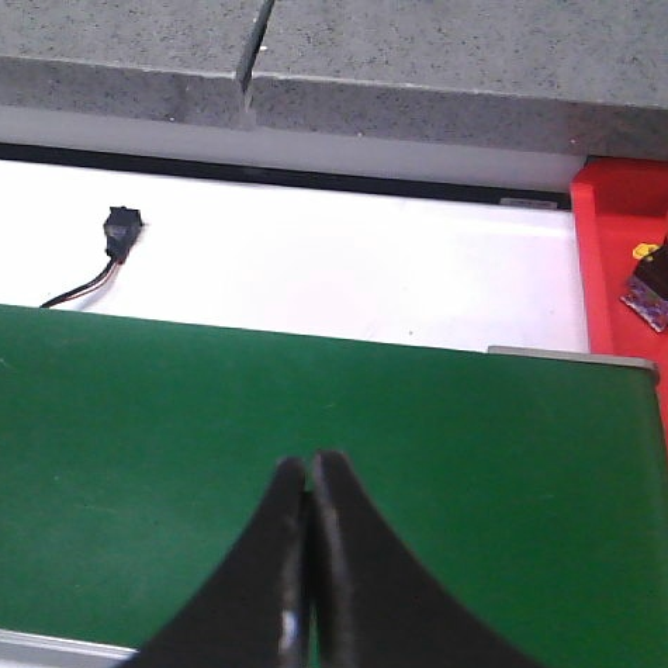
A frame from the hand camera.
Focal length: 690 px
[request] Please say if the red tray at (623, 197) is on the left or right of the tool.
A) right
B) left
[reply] A
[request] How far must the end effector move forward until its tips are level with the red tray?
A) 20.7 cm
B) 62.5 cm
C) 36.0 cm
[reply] C
